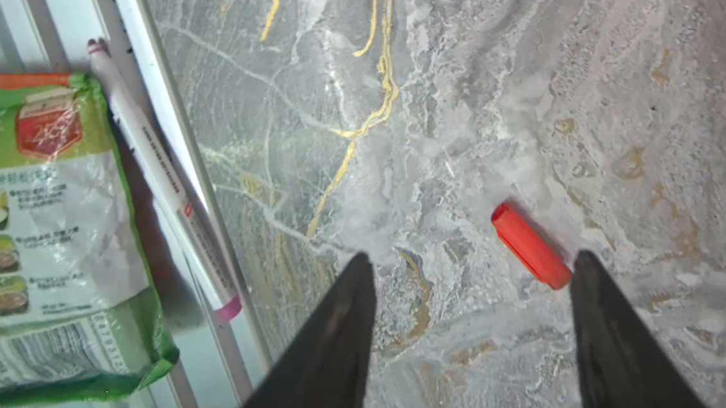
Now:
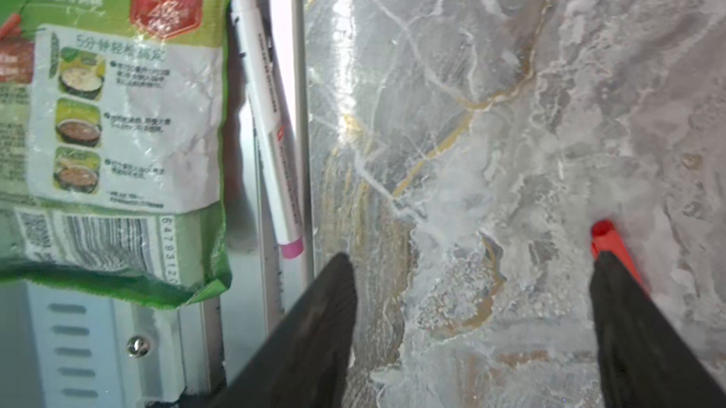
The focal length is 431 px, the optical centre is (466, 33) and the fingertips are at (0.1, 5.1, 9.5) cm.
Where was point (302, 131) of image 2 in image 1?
[211, 202]
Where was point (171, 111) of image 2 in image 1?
[77, 219]
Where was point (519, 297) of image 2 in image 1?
[451, 297]
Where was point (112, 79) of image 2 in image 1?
[15, 207]
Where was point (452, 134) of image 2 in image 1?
[343, 165]
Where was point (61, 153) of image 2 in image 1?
out of view
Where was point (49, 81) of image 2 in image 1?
out of view
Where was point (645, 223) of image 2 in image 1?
[541, 195]
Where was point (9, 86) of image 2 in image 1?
out of view
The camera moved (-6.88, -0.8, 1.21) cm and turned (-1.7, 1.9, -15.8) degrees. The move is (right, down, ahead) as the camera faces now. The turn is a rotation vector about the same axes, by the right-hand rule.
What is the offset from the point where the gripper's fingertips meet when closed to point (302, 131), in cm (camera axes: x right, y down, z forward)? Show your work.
Match in image 1: (211, 202)
Lens distortion: small
Without the rotation = (211, 202) rotated by (1.7, -1.9, 15.8) degrees = (158, 113)
Disparity in x = 158 − 302 = -144 px
Pixels from centre = 158 − 466 = -308 px
Depth = (focal length × move right − pixels from centre × move ahead) ÷ disparity = (431 × (-6.88) − (-308) × 1.21) ÷ (-144) = (-2965.28 − (-372.68)) ÷ (-144) = -2592.6 ÷ (-144) = 18.0 cm
Right of the camera ≈ -6.9 cm
Down from the camera ≈ 3.9 cm
From the fingertips = (right, down, depth) − fingertips = (-6.9, 3.9, 18.0) − (0.1, 5.1, 9.5) = (-7.0, -1.2, 8.5) cm
Is that point where the fingertips would close? no
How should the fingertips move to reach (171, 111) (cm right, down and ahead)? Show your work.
Match in image 1: (77, 219)
Lens distortion: small
Without the rotation = (77, 219) rotated by (1.7, -1.9, 15.8) degrees = (18, 93)
Disparity in x = 18 − 171 = -153 px
Pixels from centre = 18 − 466 = -448 px
Depth = (focal length × move right − pixels from centre × move ahead) ÷ disparity = (431 × (-6.88) − (-448) × 1.21) ÷ (-153) = (-2965.28 − (-542.08)) ÷ (-153) = -2423.2 ÷ (-153) = 15.8 cm
Right of the camera ≈ -10.8 cm
Down from the camera ≈ 2.7 cm
From the fingertips = (right, down, depth) − fingertips = (-10.8, 2.7, 15.8) − (0.1, 5.1, 9.5) = (-10.9, -2.4, 6.3) cm
Is that point where the fingertips would close? no
